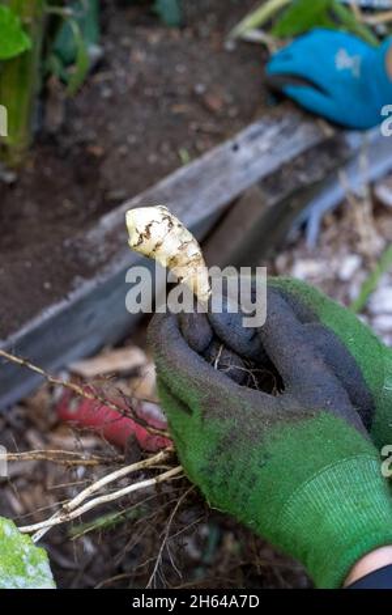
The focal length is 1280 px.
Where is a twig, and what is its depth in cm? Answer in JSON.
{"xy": [98, 503], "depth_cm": 82.4}
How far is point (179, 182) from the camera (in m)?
1.110
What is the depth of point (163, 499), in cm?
87.7
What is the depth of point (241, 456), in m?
0.741
